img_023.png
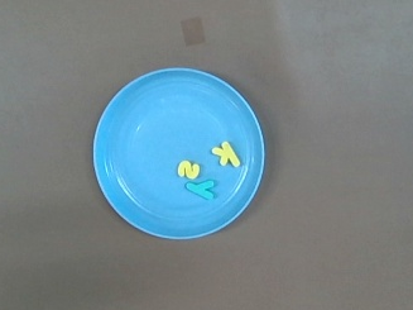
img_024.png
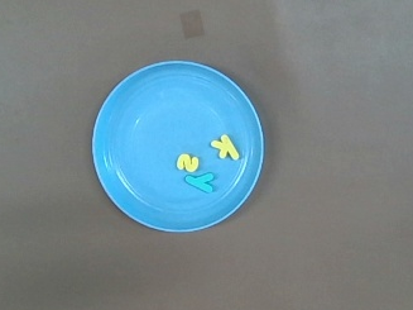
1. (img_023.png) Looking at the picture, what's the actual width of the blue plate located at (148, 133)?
~7.9 inches
